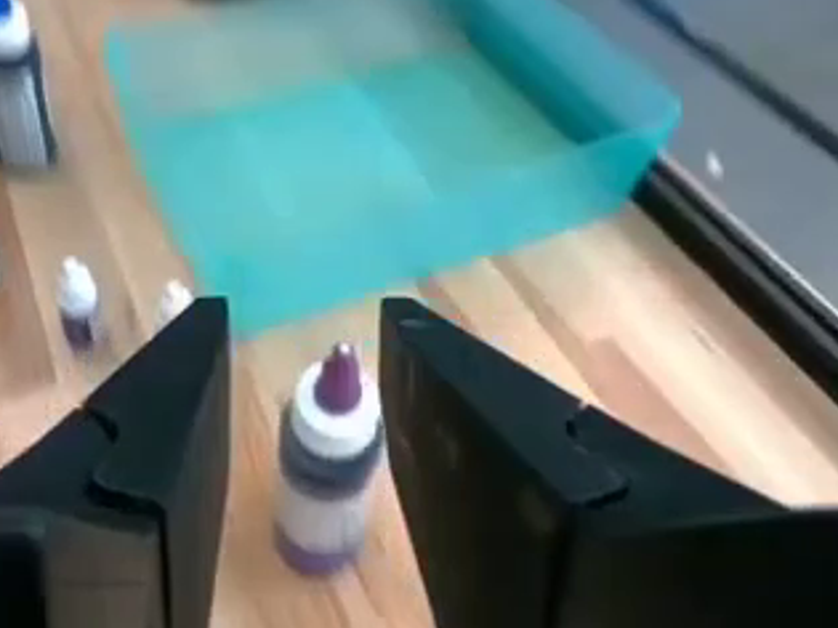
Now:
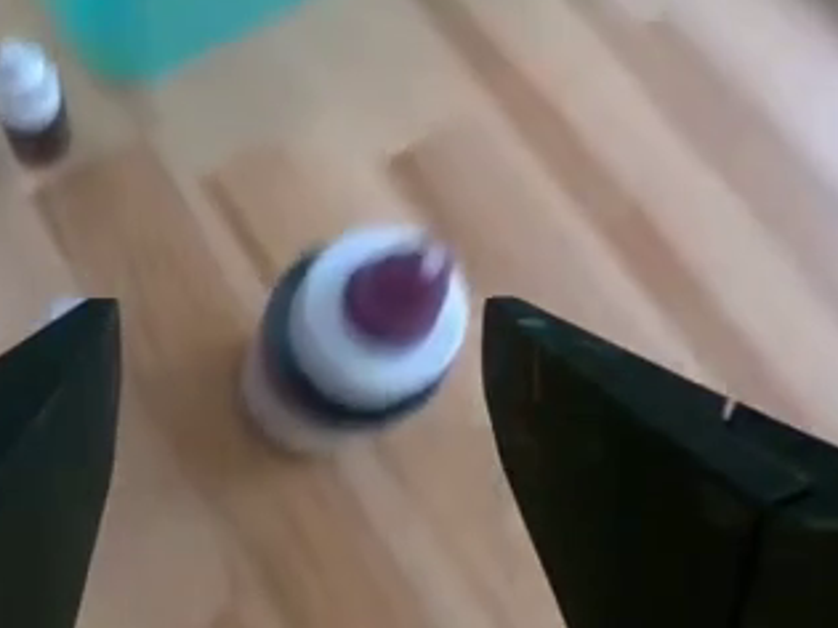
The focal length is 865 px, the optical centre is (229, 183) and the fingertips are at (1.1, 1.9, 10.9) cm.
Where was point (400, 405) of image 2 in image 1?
[349, 472]
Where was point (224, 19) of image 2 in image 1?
[304, 297]
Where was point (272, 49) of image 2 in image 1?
[335, 324]
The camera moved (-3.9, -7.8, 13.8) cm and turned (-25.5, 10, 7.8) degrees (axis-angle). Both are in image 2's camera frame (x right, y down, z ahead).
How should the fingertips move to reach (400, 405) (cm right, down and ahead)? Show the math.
In image 1: (349, 472)
Lens distortion: small
With the camera's turn undone = (349, 472) rotated by (25.5, -10, -7.8) degrees = (204, 68)
Parallax in y = 68 − 405 = -337 px
Pixels from centre = 68 − 183 = -115 px
Depth = (focal length × move down − pixels from centre × move ahead) ÷ parallax = (865 × (-7.8) − (-115) × 13.8) ÷ (-337) = (-6747 − (-1587)) ÷ (-337) = -5160 ÷ (-337) = 15.3 cm
Right of the camera = (x − centre x) × depth ÷ focal length = (400 − 229) × 15.3 ÷ 865 = 3.0 cm
Down from the camera = (y − centre y) × depth ÷ focal length = (405 − 183) × 15.3 ÷ 865 = 3.9 cm
Offset = (right, down, depth) − fingertips = (3.0, 3.9, 15.3) − (1.1, 1.9, 10.9) = (1.9, 2.0, 4.4) cm
Would closing now pinch that exact spot? no
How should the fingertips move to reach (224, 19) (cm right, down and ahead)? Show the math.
In image 1: (304, 297)
Lens distortion: small
With the camera's turn undone = (304, 297) rotated by (25.5, -10, -7.8) degrees = (138, -99)
Parallax in y = -99 − 19 = -118 px
Pixels from centre = -99 − 183 = -282 px
Depth = (focal length × move down − pixels from centre × move ahead) ÷ parallax = (865 × (-7.8) − (-282) × 13.8) ÷ (-118) = (-6747 − (-3891.6)) ÷ (-118) = -2855.4 ÷ (-118) = 24.2 cm
Right of the camera = (x − centre x) × depth ÷ focal length = (224 − 229) × 24.2 ÷ 865 = -0.1 cm
Down from the camera = (y − centre y) × depth ÷ focal length = (19 − 183) × 24.2 ÷ 865 = -4.6 cm
Offset = (right, down, depth) − fingertips = (-0.1, -4.6, 24.2) − (1.1, 1.9, 10.9) = (-1.2, -6.5, 13.3) cm
Would closing now pinch that exact spot? no
